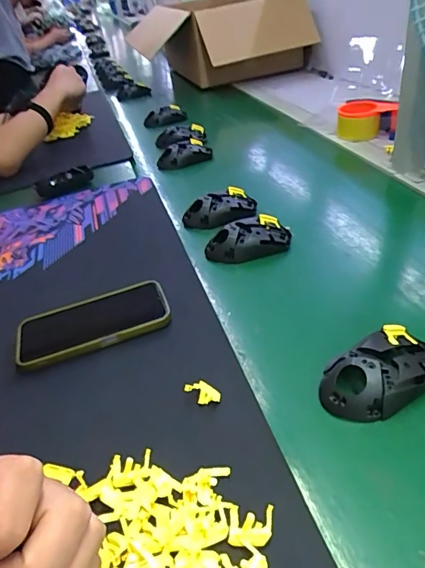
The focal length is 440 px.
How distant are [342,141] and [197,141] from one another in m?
0.294

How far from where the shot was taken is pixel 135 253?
59.7cm

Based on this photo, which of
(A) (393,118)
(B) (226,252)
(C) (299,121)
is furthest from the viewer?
(C) (299,121)

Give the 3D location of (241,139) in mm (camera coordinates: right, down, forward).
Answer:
(75, -371, 1122)

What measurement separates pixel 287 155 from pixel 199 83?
490 millimetres

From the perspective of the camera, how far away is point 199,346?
44.0cm

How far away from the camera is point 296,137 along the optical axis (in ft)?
3.128

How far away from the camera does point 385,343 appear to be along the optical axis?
15.47 inches

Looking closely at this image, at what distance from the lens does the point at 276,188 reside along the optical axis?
1.070 meters

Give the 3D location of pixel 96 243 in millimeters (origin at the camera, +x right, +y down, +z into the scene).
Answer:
(-174, -61, 652)

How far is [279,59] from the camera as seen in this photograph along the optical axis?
4.348 feet

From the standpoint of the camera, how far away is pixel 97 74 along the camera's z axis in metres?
1.717

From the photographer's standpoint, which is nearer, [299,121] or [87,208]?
[87,208]

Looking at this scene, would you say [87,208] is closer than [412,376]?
No

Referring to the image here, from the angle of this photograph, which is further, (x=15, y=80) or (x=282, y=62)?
(x=15, y=80)

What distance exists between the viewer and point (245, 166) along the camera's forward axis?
113.0cm

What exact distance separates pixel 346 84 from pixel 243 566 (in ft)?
3.957

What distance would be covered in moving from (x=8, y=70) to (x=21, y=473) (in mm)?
2026

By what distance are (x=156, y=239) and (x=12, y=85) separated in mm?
1586

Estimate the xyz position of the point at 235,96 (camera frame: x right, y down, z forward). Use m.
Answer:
(0.066, -0.545, 1.269)

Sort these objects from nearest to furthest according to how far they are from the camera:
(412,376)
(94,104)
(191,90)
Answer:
1. (412,376)
2. (94,104)
3. (191,90)

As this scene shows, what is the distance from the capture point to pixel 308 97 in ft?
3.940

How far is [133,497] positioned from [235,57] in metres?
1.229
